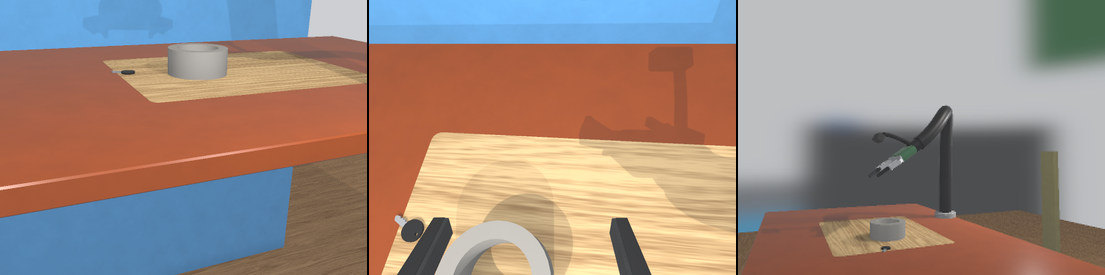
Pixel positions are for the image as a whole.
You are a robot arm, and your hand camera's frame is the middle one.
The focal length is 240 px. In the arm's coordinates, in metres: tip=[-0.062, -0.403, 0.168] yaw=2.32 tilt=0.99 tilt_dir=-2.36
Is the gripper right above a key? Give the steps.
Key: at (410, 229)
Spot straight below the gripper: (554, 248)
Offset right in the image: about -0.175 m
Offset up in the image: about 0.023 m
Image right, in the arm's axes = (cos(yaw), sin(yaw)) = (cos(2.32), sin(2.32)) = (-0.681, 0.732)
Image up, in the arm's axes = (-sin(yaw), cos(yaw)) = (-0.732, -0.681)
Move = offset right * image right + offset up * image up = -0.175 * (-0.681, 0.732) + 0.023 * (-0.732, -0.681) = (0.102, -0.144) m
Goal = tip + move = (-0.062, -0.403) + (0.102, -0.144) = (0.040, -0.547) m
Distance to move = sqrt(0.102^2 + (-0.144)^2) = 0.176 m
Lined up (within 0.02 m)? 0.176 >= 0.02, so no
